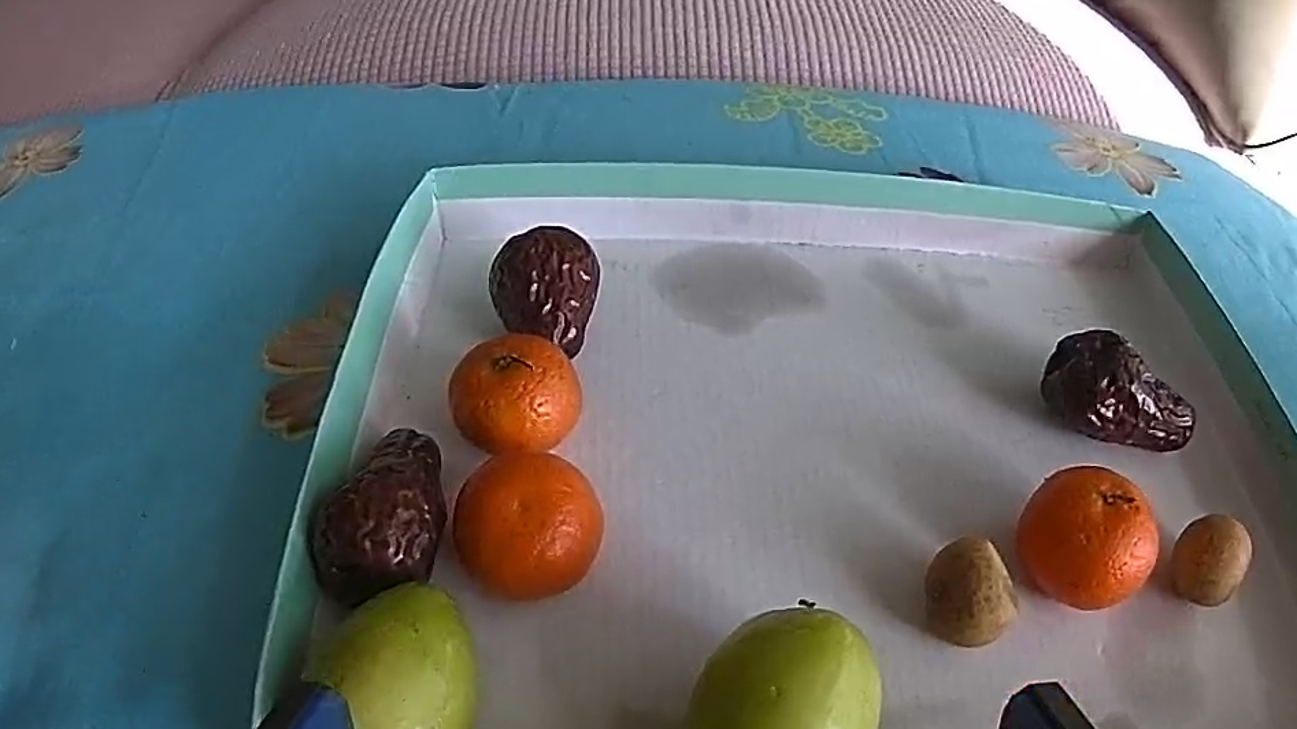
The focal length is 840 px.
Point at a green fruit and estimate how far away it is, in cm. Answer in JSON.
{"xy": [784, 706], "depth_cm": 15.3}
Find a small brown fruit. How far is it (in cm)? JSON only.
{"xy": [966, 583], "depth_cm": 19.1}
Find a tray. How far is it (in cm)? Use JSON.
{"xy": [814, 361], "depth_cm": 26.6}
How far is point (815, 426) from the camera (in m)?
0.248
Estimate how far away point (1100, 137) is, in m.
0.408
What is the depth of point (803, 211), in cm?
30.3
